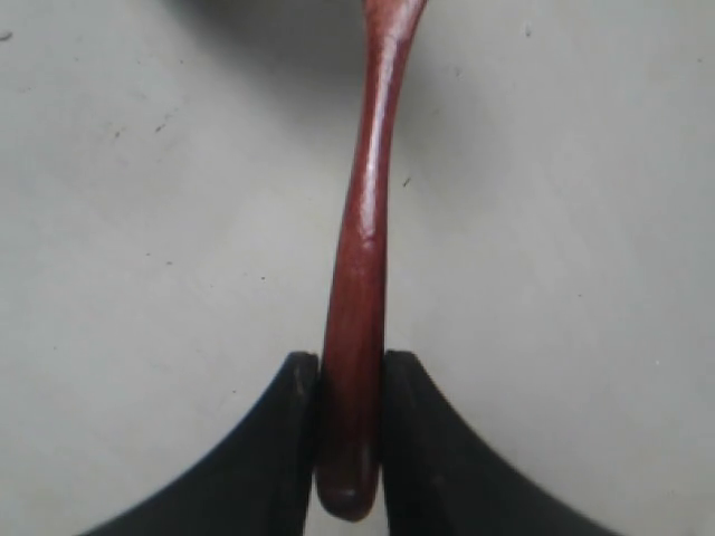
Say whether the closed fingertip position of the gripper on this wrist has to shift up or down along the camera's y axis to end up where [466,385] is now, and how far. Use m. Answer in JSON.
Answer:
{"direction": "down", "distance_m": 0.044}

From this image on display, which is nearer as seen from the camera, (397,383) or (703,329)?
(397,383)

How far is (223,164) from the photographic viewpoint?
0.698 ft

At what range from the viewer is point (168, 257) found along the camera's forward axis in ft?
0.701

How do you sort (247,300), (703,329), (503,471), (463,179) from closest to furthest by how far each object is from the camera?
(503,471) < (247,300) < (463,179) < (703,329)

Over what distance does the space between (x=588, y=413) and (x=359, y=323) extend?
29.7 centimetres

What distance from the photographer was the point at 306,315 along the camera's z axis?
0.246 m

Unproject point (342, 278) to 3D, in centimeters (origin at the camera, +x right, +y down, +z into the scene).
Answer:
(-0.3, 0.7, 11.0)

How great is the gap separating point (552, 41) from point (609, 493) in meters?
0.306

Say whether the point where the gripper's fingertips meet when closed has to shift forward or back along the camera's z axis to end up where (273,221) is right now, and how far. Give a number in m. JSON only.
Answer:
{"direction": "forward", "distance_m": 0.107}

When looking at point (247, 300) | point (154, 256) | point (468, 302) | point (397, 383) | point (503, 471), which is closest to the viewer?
point (503, 471)

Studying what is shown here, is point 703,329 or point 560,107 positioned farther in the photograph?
point 703,329

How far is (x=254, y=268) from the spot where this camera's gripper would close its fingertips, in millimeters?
119

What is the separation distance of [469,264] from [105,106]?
0.580ft

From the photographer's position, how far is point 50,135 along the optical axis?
0.187m

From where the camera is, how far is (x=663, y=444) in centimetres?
39.5

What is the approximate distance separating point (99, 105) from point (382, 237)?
5.11 inches

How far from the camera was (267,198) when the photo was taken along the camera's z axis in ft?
0.734

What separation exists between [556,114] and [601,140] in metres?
0.035

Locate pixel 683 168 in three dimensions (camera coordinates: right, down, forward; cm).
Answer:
(19.0, -4.5, 32.3)

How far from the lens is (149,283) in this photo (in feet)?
0.700

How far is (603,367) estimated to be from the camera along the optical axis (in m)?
0.344

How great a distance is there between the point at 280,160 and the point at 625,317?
0.240 meters

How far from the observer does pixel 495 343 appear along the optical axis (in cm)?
29.9

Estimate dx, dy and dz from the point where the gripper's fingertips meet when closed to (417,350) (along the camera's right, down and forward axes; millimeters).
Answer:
(31, 21, 158)

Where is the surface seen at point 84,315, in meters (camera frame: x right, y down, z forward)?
(-0.101, 0.026, 0.207)

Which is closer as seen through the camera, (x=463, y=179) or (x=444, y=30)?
(x=444, y=30)
